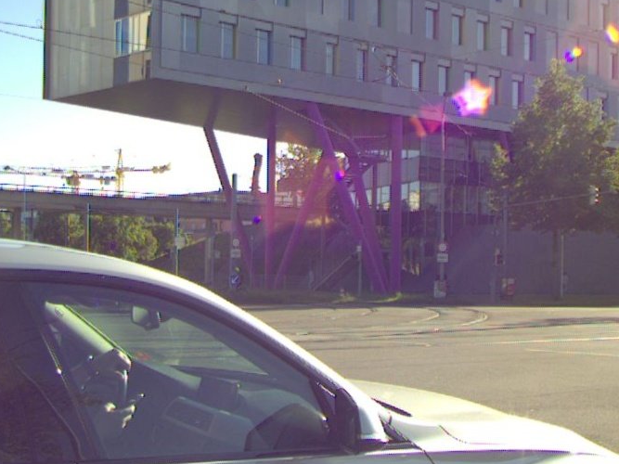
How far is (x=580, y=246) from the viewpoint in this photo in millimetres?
78424

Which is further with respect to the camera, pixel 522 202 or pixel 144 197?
pixel 144 197

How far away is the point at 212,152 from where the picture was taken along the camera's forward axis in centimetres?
6967

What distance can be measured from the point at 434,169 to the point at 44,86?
29439 mm

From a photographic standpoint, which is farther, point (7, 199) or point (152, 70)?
point (7, 199)

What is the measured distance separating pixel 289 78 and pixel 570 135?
659 inches

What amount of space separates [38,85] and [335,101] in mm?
19491

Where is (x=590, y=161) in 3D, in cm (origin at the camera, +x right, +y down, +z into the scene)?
(1562, -382, 5526)

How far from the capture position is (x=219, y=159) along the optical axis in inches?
2761

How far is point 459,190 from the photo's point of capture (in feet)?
238

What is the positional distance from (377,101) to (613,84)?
27791mm

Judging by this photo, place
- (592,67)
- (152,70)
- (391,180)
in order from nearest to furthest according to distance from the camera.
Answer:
(152,70)
(391,180)
(592,67)

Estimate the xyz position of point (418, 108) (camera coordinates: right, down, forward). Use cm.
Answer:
(729, -828, 6597)

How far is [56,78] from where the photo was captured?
186 feet

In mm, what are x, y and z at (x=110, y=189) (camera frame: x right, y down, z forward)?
(-16312, -3320, 73588)

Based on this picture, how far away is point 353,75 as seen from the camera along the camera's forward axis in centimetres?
6216

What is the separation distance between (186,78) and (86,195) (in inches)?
885

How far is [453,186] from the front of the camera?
250 feet

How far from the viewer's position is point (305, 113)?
59.8 meters

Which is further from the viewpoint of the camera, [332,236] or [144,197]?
[332,236]

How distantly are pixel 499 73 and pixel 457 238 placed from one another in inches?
492

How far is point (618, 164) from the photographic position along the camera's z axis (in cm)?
6604

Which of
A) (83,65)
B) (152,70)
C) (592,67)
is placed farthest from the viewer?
(592,67)
